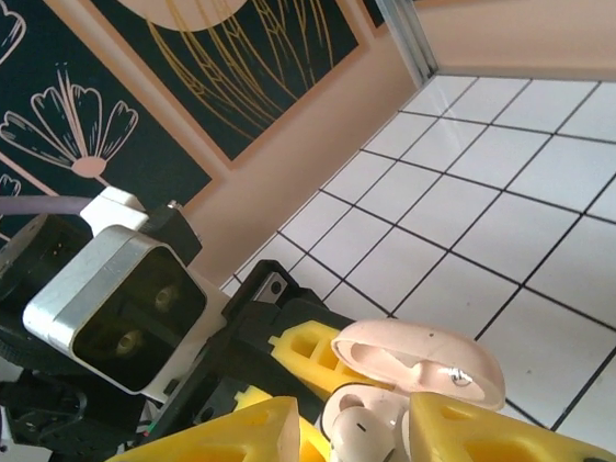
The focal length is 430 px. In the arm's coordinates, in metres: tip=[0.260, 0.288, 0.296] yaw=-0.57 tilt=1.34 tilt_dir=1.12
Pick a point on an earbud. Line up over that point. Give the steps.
Earbud: at (365, 428)
Where the gripper would land: below the picture
Error right in the picture ≈ -0.010 m
Error up in the picture ≈ 0.012 m
Picture right, in the arm's axes = (cos(yaw), sin(yaw)) = (cos(-0.57), sin(-0.57)) = (0.842, -0.540)
Picture up, in the arm's axes = (-sin(yaw), cos(yaw)) = (0.540, 0.842)
Move = error right × picture right + error up × picture up = -0.010 × (0.842, -0.540) + 0.012 × (0.540, 0.842) = (-0.002, 0.016) m
New position = tip + move = (0.260, 0.288) + (-0.002, 0.016) = (0.258, 0.304) m
Length of the move = √((-0.002)² + 0.016²) = 0.016 m
Lined up already (within 0.02 m)? 0.016 < 0.02, so yes
